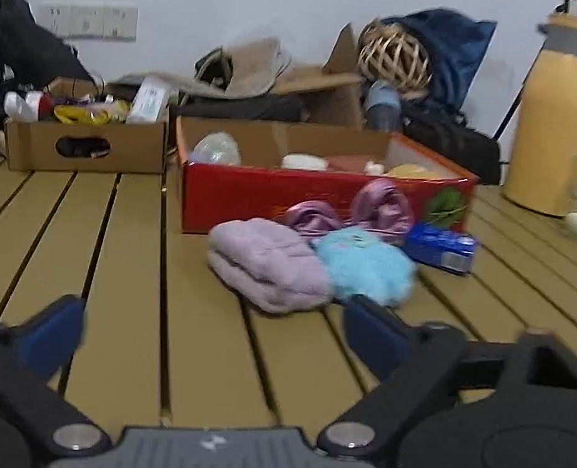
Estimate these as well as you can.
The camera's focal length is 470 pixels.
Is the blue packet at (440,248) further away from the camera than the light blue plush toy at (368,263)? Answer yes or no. yes
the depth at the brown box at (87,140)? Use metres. around 0.539 metres
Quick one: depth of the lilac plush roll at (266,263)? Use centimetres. around 33.0 centimetres
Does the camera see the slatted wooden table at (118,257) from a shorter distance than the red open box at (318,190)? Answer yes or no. yes
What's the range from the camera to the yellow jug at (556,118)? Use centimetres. around 59.8 centimetres
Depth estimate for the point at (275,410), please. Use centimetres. around 25.1 centimetres
